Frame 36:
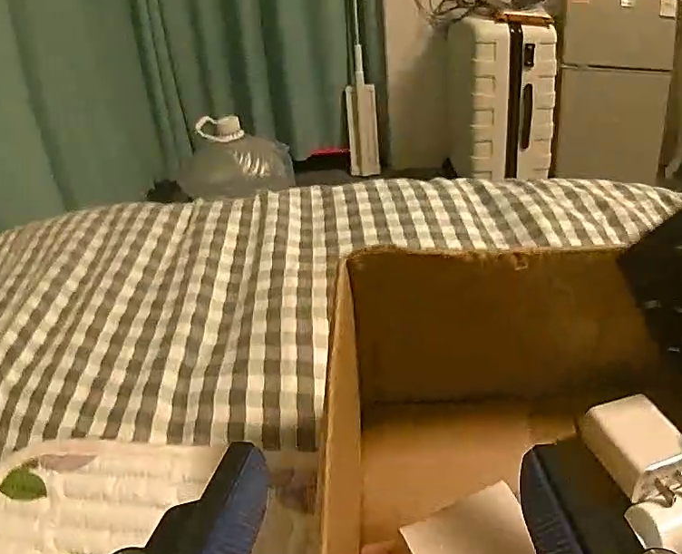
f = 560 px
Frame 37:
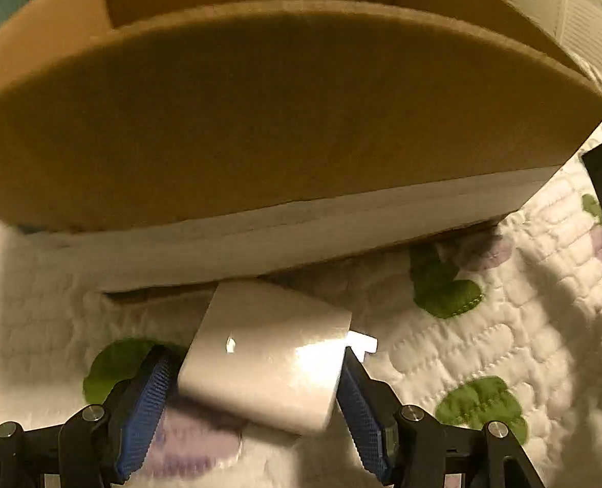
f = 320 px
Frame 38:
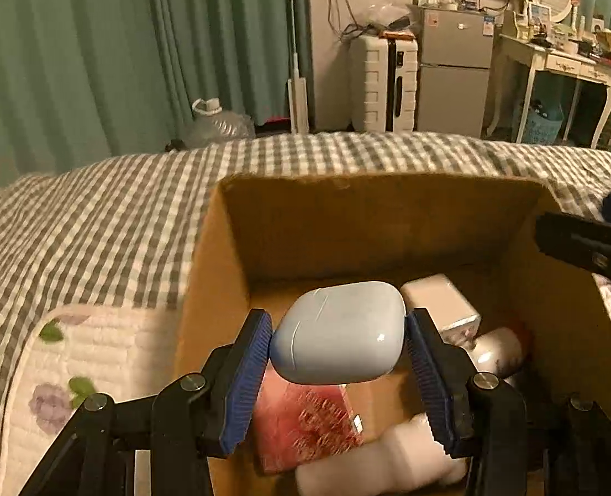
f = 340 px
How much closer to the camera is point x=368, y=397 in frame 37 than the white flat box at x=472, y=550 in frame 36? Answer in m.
0.111 m
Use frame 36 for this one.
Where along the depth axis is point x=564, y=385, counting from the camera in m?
~0.278 m
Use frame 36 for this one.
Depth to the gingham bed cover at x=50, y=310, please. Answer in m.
~0.362 m
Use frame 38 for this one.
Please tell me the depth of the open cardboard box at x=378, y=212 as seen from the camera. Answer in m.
~0.212 m
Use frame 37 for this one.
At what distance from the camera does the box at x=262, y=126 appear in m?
~0.053 m
